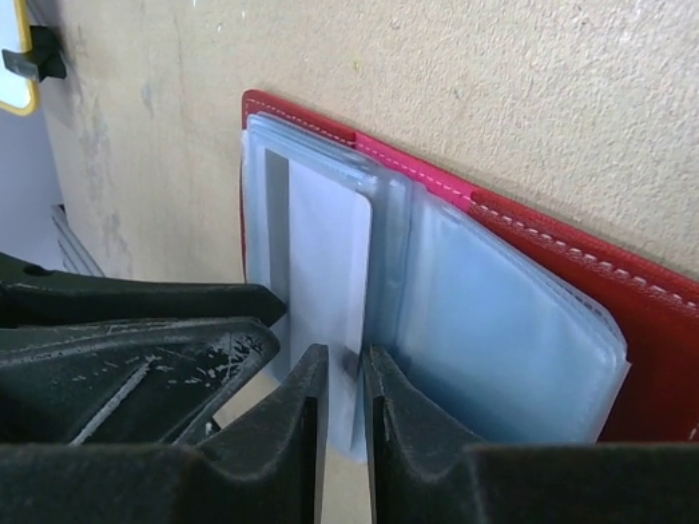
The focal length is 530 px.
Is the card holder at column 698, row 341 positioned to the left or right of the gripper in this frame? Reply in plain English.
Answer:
Right.
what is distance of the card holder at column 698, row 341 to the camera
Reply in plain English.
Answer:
It's 83 mm away.
